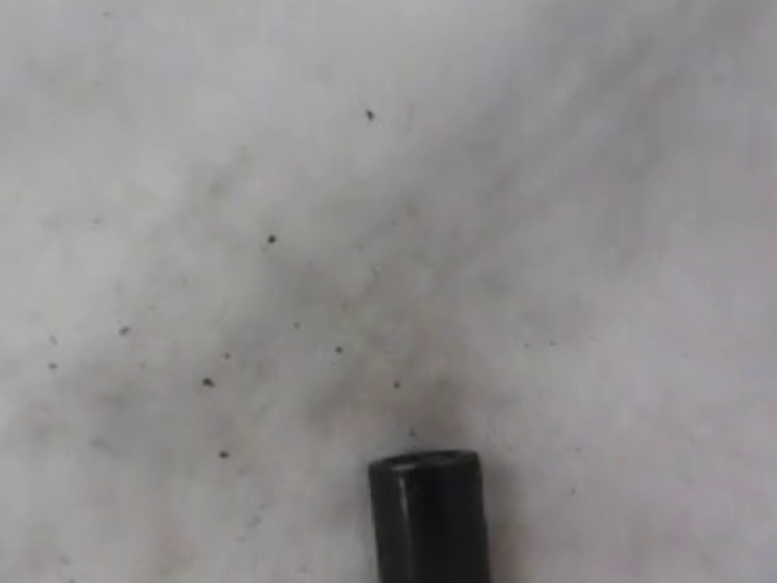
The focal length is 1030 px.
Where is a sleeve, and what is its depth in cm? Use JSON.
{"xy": [434, 569], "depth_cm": 15.8}
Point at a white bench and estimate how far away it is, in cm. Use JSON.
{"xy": [767, 265], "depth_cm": 17.6}
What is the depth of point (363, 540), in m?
0.172
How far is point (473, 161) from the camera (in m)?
0.170
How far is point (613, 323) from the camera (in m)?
0.174
